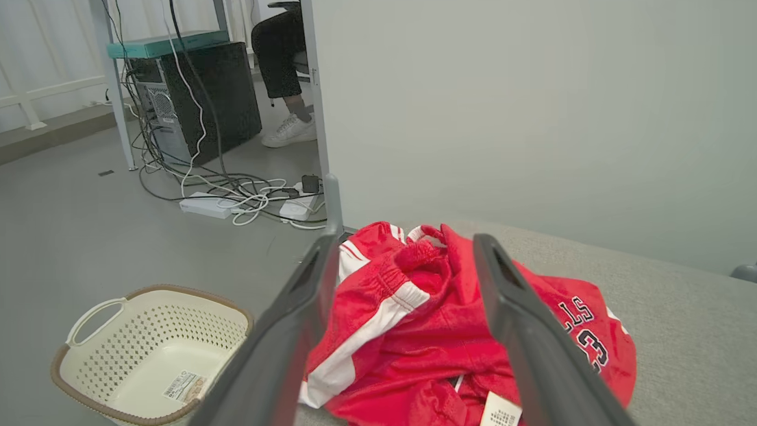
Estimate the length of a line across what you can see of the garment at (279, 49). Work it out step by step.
Physical size ≈ 37.0 cm
Edges: (275, 16), (285, 96)
Size in the image = √((285 - 275)² + (96 - 16)²) = 81 px
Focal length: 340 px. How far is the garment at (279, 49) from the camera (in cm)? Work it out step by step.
Depth = focal length · physical size / size in the image = 340 · 37.0 / 81 = 155.3 cm
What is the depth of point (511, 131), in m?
0.683
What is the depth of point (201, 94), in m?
1.452
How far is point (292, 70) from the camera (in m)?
1.707
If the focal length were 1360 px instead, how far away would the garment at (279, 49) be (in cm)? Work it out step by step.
Depth = focal length · physical size / size in the image = 1360 · 37.0 / 81 = 621.2 cm
